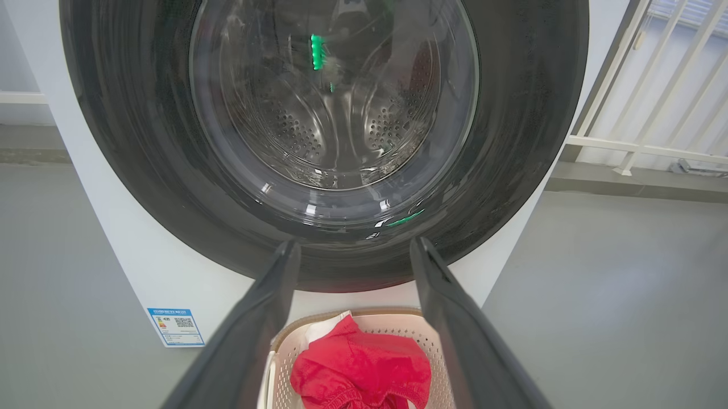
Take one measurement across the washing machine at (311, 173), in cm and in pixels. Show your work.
True size ≈ 51.2 cm
Opposite edges: (78, 173), (547, 173)
Size in the image = 547 − 78 = 469 px
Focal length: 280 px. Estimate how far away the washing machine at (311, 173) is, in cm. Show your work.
Distance = focal length × true size ÷ size in the image = 280 × 51.2 ÷ 469 = 30.6 cm
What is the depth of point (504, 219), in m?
0.339
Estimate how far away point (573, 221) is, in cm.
101.7
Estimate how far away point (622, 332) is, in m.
0.613
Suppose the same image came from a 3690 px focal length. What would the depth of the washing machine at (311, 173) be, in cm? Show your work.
Distance = focal length × true size ÷ size in the image = 3690 × 51.2 ÷ 469 = 402.8 cm
